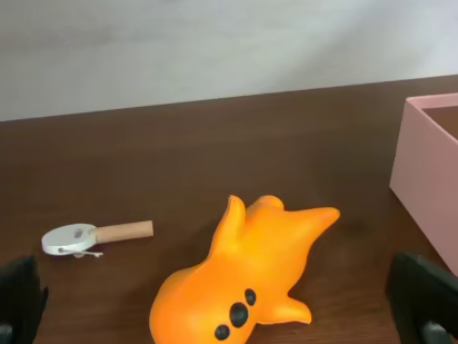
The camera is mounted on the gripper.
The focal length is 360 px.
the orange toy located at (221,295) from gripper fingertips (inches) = 5.1
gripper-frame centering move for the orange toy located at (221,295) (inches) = right 0.1, down 4.0
